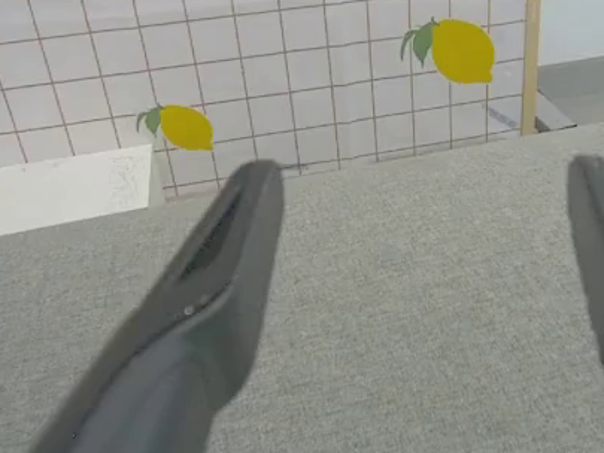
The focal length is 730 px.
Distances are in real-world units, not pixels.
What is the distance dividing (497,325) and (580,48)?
0.96 metres

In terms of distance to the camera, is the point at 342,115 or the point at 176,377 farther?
the point at 342,115

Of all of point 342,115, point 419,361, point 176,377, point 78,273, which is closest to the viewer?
point 176,377

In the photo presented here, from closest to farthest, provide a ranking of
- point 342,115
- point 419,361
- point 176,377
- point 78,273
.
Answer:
1. point 176,377
2. point 419,361
3. point 78,273
4. point 342,115

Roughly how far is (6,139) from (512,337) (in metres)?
0.72

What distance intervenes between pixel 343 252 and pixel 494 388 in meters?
0.09

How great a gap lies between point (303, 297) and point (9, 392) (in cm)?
9.9

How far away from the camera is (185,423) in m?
0.08

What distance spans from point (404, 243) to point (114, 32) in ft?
1.92

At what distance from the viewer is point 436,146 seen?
927mm

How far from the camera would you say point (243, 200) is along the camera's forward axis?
99 mm

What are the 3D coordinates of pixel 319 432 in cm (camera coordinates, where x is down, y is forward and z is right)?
(5.9, 21.9, 0.6)

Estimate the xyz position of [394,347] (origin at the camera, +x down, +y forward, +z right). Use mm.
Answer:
(39, 243, 31)

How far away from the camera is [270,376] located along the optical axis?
24.2 cm

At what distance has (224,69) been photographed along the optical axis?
82.5cm

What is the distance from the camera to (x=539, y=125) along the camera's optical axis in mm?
957

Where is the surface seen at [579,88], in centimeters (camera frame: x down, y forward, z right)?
(-22.3, 112.1, 45.2)

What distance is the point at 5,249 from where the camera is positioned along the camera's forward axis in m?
0.34

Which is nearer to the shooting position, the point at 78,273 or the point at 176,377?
the point at 176,377

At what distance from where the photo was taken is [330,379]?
236mm

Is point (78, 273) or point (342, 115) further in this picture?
point (342, 115)

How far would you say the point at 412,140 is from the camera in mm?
916

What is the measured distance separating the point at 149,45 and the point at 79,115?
0.11 metres
